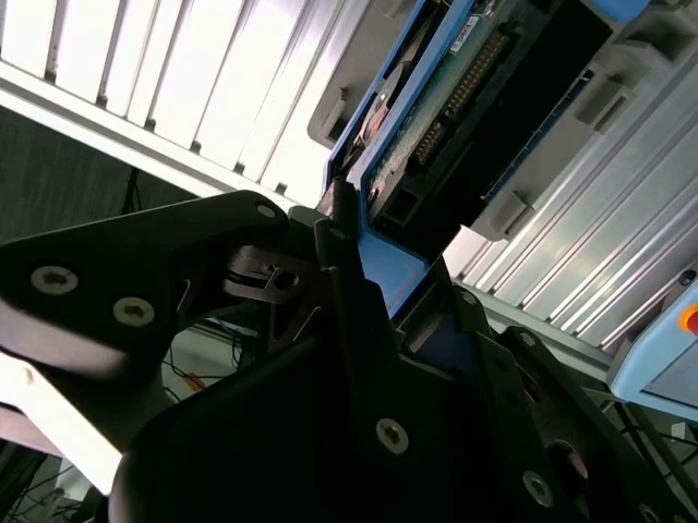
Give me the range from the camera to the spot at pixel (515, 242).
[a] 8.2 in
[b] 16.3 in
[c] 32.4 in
b
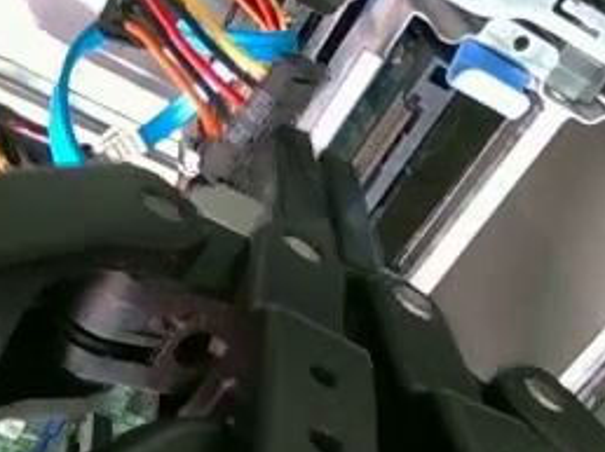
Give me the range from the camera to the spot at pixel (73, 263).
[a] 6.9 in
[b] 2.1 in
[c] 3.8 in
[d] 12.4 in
c
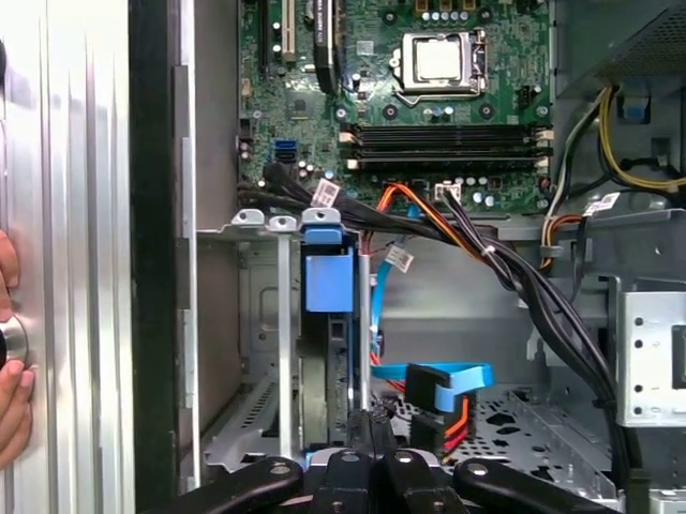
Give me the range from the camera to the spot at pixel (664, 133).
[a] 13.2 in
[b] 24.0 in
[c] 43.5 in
a
